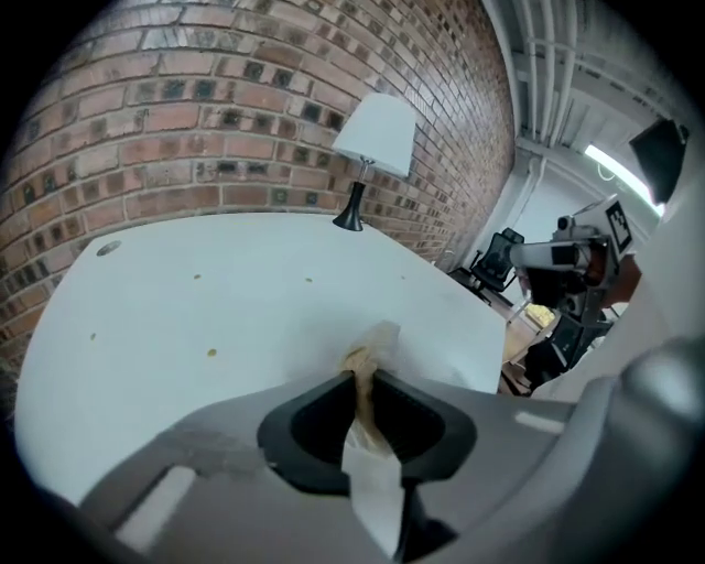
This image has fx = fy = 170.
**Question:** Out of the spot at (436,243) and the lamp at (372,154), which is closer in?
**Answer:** lamp at (372,154)

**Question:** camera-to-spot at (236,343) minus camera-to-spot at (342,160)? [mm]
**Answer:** -314

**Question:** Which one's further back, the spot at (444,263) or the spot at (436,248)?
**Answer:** spot at (444,263)

